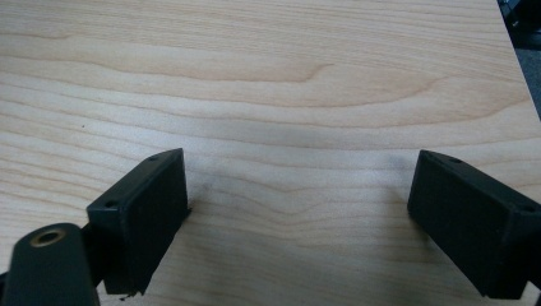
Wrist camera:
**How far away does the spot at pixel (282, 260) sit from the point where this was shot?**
9.2 cm from the camera.

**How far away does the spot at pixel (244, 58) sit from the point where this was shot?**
13.5 cm from the camera.

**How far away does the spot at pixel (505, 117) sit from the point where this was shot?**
11.7 cm from the camera.

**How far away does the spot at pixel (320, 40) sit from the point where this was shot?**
14.0 cm from the camera.

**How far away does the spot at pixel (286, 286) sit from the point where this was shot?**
8.8 cm from the camera.

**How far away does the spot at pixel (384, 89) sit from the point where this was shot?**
12.5 cm from the camera.

